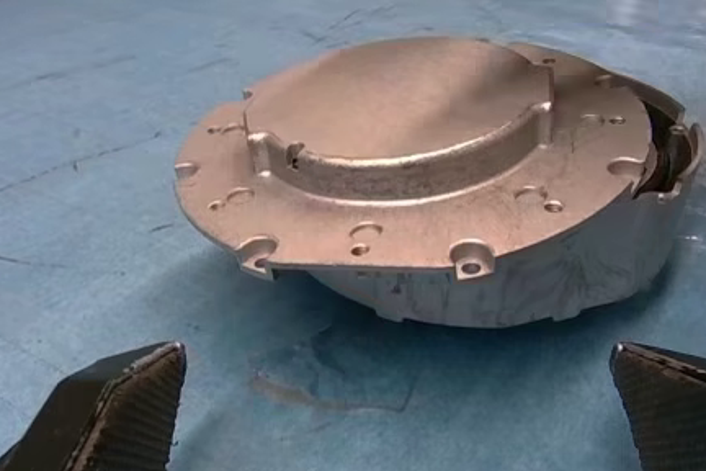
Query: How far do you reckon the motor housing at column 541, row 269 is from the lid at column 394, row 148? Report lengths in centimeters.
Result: 3.3 cm
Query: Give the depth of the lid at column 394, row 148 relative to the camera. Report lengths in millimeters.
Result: 113 mm
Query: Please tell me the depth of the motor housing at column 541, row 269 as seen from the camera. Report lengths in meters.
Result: 0.111 m
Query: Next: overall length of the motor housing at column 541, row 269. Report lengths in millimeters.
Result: 102 mm
